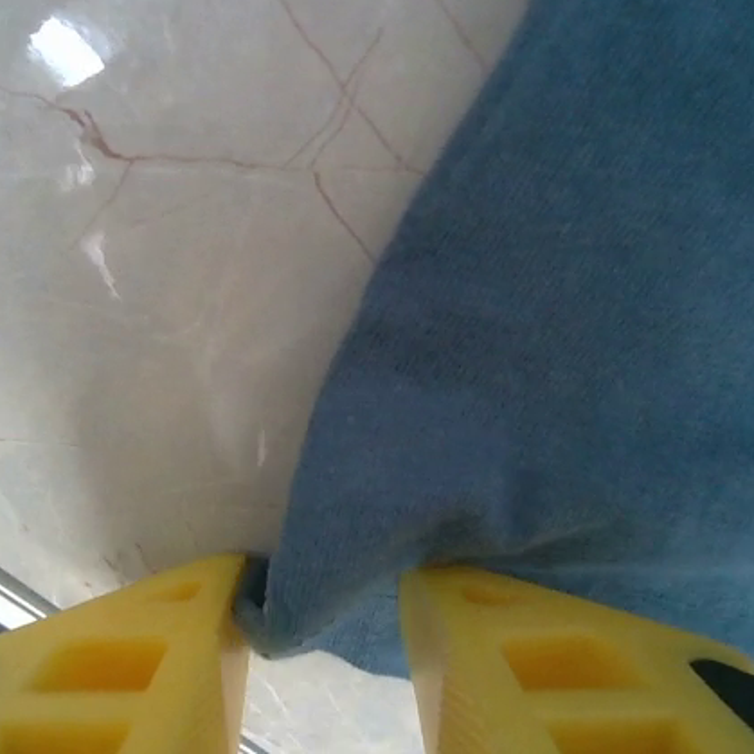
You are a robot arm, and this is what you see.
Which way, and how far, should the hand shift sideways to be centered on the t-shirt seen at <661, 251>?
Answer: Right: 3.0 cm.
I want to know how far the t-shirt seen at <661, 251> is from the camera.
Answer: About 6.4 cm.
